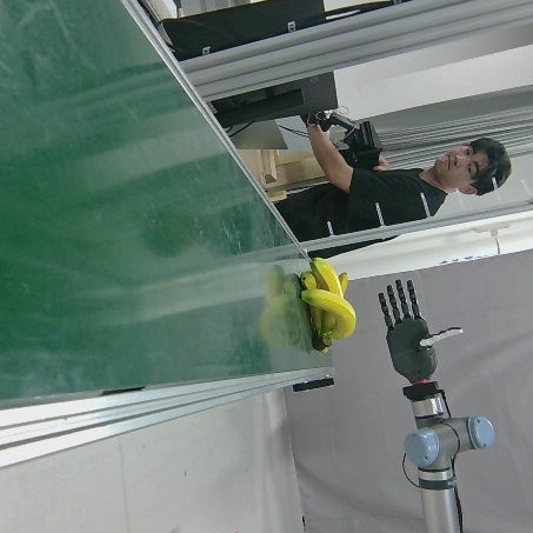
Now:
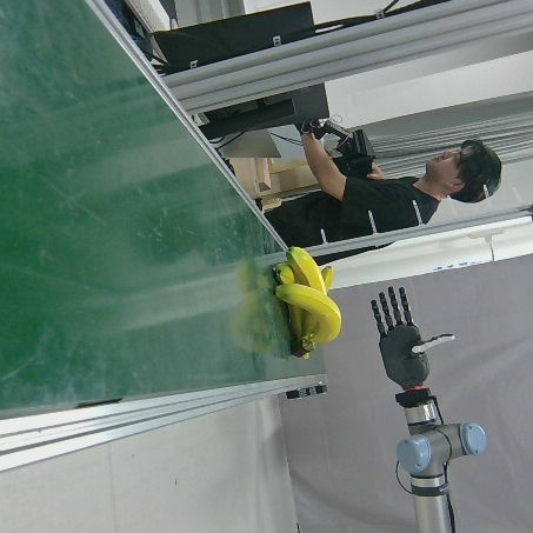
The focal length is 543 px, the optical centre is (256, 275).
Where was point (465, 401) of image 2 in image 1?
[472, 395]
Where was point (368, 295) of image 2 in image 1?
[376, 288]
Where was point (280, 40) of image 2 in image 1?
[295, 26]
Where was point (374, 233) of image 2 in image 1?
[381, 226]
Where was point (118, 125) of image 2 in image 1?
[127, 113]
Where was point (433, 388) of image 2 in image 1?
[441, 382]
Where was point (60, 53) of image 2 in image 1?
[69, 38]
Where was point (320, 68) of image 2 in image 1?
[331, 56]
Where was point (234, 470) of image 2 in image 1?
[241, 462]
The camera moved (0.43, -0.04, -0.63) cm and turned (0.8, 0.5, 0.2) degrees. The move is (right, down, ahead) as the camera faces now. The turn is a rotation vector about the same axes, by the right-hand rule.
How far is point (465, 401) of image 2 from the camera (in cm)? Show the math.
Same point in image 1: (472, 395)
Lens distortion: small
With the camera's turn undone = (472, 395) rotated by (-0.8, -0.5, -0.2) degrees = (468, 402)
Shift in x = 468 - 465 = 3 px, too small to triangulate
Depth ≈ 158.9 cm
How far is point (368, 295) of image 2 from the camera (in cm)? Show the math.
Same point in image 1: (376, 288)
Lens distortion: small
With the camera's turn undone = (376, 288) rotated by (-0.8, -0.5, -0.2) degrees = (371, 295)
Shift in x = 371 - 368 = 3 px, too small to triangulate
Depth ≈ 170.1 cm
